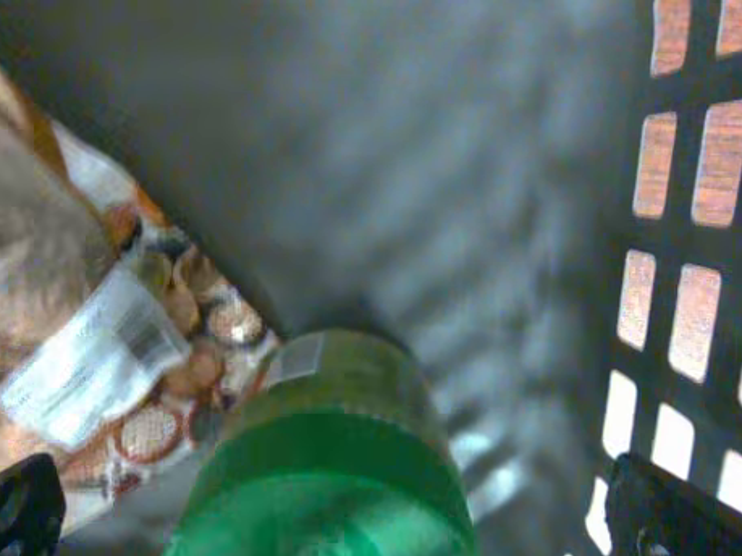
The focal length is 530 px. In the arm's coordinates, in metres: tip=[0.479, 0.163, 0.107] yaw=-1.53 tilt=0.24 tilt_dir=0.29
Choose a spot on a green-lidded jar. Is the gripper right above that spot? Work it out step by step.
Green-lidded jar: pixel (320, 461)
Going straight down, the gripper lands at: (338, 481)
Gap right in the picture ≈ -0.003 m
Gap up in the picture ≈ 0.005 m
Picture right, in the arm's axes = (cos(yaw), sin(yaw)) = (cos(-1.53), sin(-1.53)) = (0.041, -0.999)
Picture up, in the arm's axes = (-sin(yaw), cos(yaw)) = (0.999, 0.041)
Move = gap right · picture right + gap up · picture up = -0.003 · (0.041, -0.999) + 0.005 · (0.999, 0.041) = (0.005, 0.003) m
Target = tip + move = (0.479, 0.163) + (0.005, 0.003) = (0.484, 0.166) m
Distance to move = √(0.005² + 0.003²) = 0.006 m
Lined up (within 0.02 m)? 0.006 < 0.02, so yes
